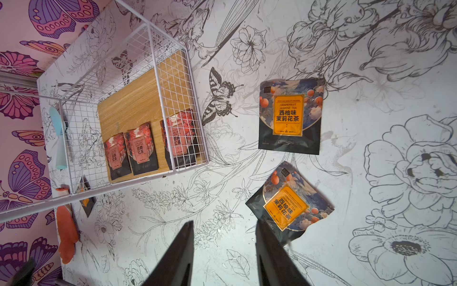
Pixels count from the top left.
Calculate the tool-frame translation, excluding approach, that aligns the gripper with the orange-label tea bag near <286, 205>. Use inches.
3.3 inches right and 3.3 inches down

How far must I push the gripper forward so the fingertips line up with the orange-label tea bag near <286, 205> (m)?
around 0.097 metres

